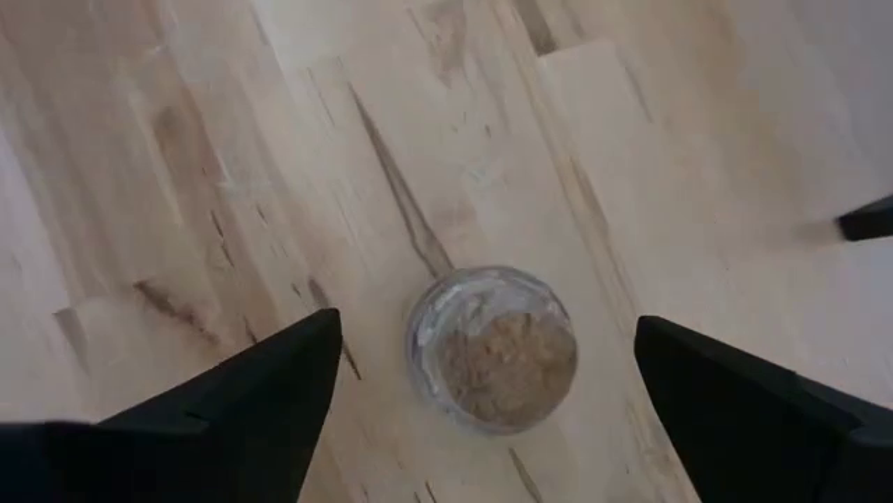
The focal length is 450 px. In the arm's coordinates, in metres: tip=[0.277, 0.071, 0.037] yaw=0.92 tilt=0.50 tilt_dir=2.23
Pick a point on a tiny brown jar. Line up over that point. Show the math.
Tiny brown jar: pixel (491, 350)
Where the gripper would land: (492, 332)
Gap right in the image ≈ -0.003 m
Gap up in the image ≈ -0.003 m
Image right, in the arm's axes = (cos(yaw), sin(yaw)) = (cos(0.92), sin(0.92)) = (0.606, 0.796)
Image up, in the arm's axes = (-sin(yaw), cos(yaw)) = (-0.796, 0.606)
Move = gap right * image right + gap up * image up = -0.003 * (0.606, 0.796) + (-0.003) * (-0.796, 0.606) = (0.001, -0.004) m
Target = tip + move = (0.277, 0.071) + (0.001, -0.004) = (0.278, 0.067) m
Length of the move = sqrt(0.001^2 + (-0.004)^2) = 0.004 m
Lined up already (within 0.02 m)? 0.004 < 0.02, so yes
